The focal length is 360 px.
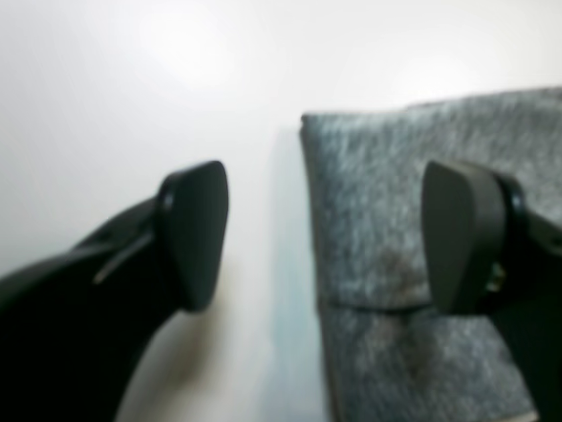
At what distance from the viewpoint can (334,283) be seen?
0.14 metres

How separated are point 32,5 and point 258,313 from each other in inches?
5.46

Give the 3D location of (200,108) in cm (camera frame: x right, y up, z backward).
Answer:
(-3.1, 4.1, -14.9)

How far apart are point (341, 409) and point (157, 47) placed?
6.23 inches

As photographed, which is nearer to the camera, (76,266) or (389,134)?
(76,266)

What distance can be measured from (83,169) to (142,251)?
3.08 inches

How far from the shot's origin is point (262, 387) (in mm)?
148

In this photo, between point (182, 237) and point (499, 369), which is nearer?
point (182, 237)

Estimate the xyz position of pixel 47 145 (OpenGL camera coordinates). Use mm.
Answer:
(-80, 23, -138)

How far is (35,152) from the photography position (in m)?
0.14

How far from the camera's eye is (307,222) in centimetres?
15.8

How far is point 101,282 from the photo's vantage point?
0.228 feet

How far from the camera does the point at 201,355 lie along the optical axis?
0.14m

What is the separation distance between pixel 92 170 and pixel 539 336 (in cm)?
14.5

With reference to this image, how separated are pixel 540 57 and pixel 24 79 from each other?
0.849 feet

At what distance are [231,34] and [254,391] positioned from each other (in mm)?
145

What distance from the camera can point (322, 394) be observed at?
0.15 m

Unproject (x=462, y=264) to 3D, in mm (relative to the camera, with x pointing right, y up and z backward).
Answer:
(39, -12, -74)

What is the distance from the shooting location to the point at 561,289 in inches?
2.38

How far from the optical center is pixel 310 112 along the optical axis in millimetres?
157

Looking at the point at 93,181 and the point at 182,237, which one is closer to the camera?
the point at 182,237
